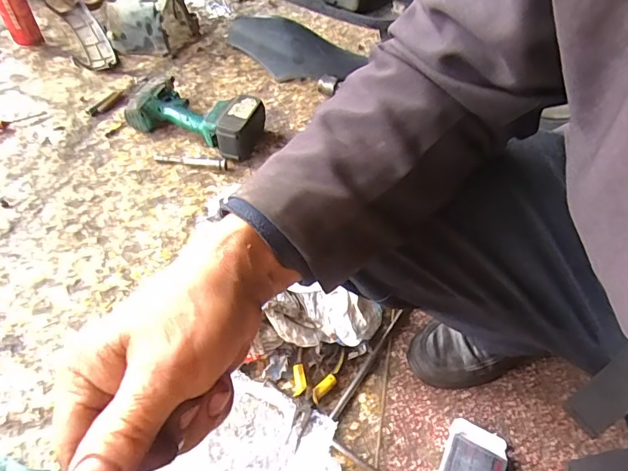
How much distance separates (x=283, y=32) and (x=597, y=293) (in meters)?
0.881

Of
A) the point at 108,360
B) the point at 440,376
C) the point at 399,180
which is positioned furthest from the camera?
the point at 440,376

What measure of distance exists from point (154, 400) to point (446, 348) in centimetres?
47.9

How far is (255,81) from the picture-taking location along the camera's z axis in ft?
3.211

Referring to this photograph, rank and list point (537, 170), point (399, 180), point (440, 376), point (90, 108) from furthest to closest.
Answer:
1. point (90, 108)
2. point (440, 376)
3. point (537, 170)
4. point (399, 180)

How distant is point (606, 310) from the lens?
0.337m

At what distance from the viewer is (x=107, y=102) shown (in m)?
0.889

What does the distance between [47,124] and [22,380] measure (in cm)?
50.7

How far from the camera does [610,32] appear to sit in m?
0.169

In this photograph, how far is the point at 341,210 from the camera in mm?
244

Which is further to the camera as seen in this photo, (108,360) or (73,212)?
(73,212)

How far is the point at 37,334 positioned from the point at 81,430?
1.659ft

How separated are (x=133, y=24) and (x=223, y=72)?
209 mm

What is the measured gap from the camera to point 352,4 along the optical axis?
0.810 meters

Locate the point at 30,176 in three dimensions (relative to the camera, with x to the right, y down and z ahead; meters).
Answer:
(-0.496, -0.103, 0.759)

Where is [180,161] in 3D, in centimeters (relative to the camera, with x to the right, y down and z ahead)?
(-24.7, -13.7, 80.6)

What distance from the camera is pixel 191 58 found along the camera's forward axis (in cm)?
101.2

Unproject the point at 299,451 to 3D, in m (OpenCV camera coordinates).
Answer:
(-0.017, 0.253, 0.513)

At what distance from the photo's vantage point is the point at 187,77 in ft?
3.173

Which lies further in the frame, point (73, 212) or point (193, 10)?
point (193, 10)

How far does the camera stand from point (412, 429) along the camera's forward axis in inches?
21.83

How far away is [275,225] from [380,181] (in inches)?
2.71

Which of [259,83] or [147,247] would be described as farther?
[259,83]
